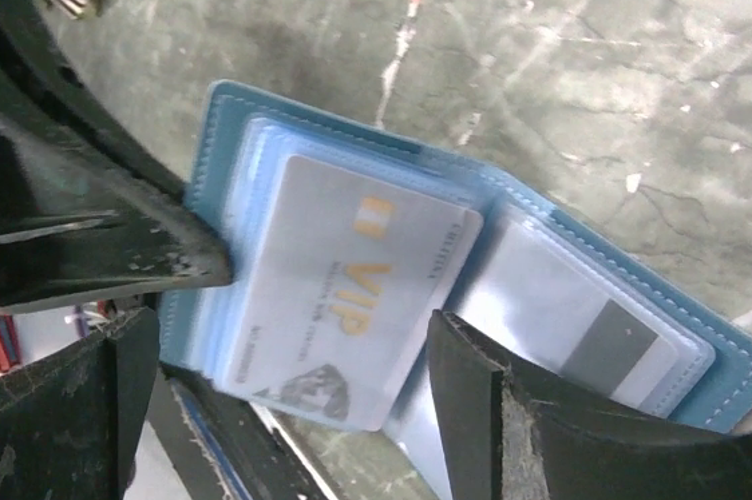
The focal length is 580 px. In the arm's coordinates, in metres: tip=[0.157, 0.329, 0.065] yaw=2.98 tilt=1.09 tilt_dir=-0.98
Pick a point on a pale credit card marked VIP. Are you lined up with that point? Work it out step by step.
Pale credit card marked VIP: at (339, 294)
Going straight down, the gripper lands at: (372, 305)
Offset right in the picture ≈ -0.007 m
Offset up in the picture ≈ 0.003 m
Picture right, in the arm's axes = (cos(yaw), sin(yaw)) = (cos(2.98), sin(2.98)) = (-0.987, 0.161)
Picture up, in the arm's axes = (-sin(yaw), cos(yaw)) = (-0.161, -0.987)
Move = offset right × picture right + offset up × picture up = -0.007 × (-0.987, 0.161) + 0.003 × (-0.161, -0.987) = (0.006, -0.004) m
Goal = tip + move = (0.157, 0.329) + (0.006, -0.004) = (0.163, 0.325) m
Length of the move = √(0.006² + (-0.004)²) = 0.007 m
Lined up (within 0.02 m)? 0.007 < 0.02, so yes
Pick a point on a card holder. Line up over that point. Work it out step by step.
Card holder: at (728, 375)
Going straight down, the gripper lands at: (372, 305)
Offset right in the picture ≈ 0.080 m
Offset up in the picture ≈ -0.003 m
Picture right, in the arm's axes = (cos(yaw), sin(yaw)) = (cos(2.98), sin(2.98)) = (-0.987, 0.161)
Picture up, in the arm's axes = (-sin(yaw), cos(yaw)) = (-0.161, -0.987)
Move = offset right × picture right + offset up × picture up = 0.080 × (-0.987, 0.161) + (-0.003) × (-0.161, -0.987) = (-0.078, 0.016) m
Goal = tip + move = (0.157, 0.329) + (-0.078, 0.016) = (0.079, 0.345) m
Length of the move = √((-0.078)² + 0.016²) = 0.080 m
Already lined up (within 0.02 m)? 0.080 ≥ 0.02, so no
